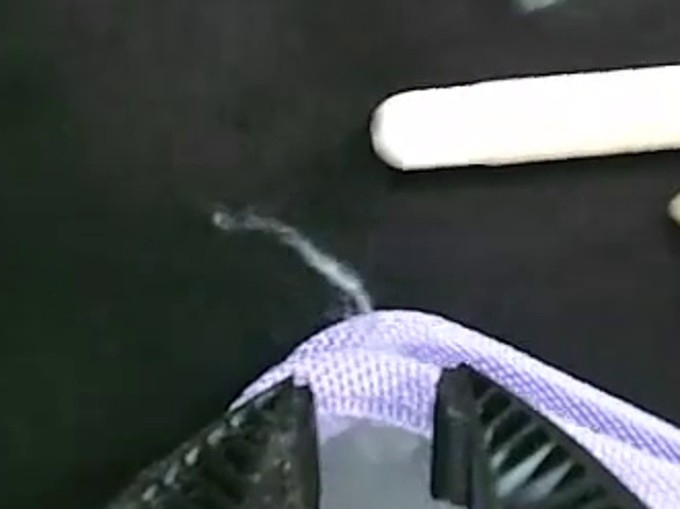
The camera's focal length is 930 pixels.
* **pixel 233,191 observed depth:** 0.136m
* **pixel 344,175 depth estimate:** 0.138m
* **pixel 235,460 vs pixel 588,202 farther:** Pixel 588,202
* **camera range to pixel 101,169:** 0.133m
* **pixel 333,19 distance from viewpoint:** 0.135m
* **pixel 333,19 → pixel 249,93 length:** 0.016m
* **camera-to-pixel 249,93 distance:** 0.135m
